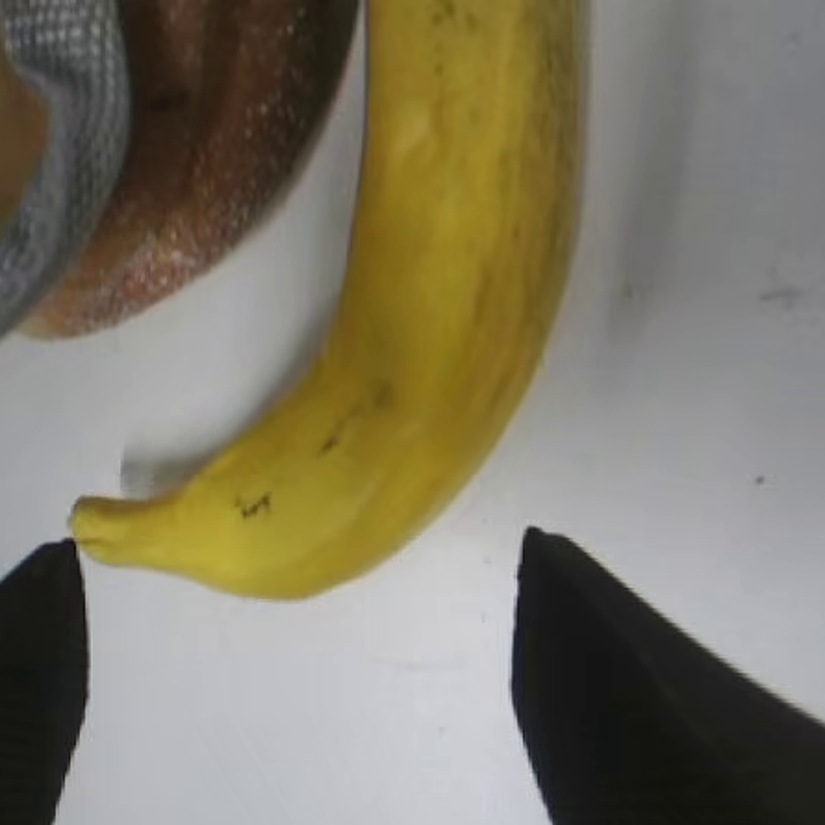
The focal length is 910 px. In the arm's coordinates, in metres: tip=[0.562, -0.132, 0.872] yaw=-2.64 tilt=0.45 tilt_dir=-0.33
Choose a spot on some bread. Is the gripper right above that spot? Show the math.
Bread: pixel (234, 75)
Going straight down, the gripper lands at: (381, 516)
Offset right in the image: about -0.020 m
Offset up in the image: about 0.077 m
Image right, in the arm's axes = (cos(yaw), sin(yaw)) = (cos(-2.64), sin(-2.64)) = (-0.877, -0.481)
Image up, in the arm's axes = (-sin(yaw), cos(yaw)) = (0.481, -0.877)
Move = offset right * image right + offset up * image up = -0.020 * (-0.877, -0.481) + 0.077 * (0.481, -0.877) = (0.055, -0.058) m
Goal = tip + move = (0.562, -0.132) + (0.055, -0.058) = (0.617, -0.190) m
Distance to move = sqrt(0.055^2 + (-0.058)^2) = 0.080 m
Lined up (within 0.02 m)? 0.080 >= 0.02, so no
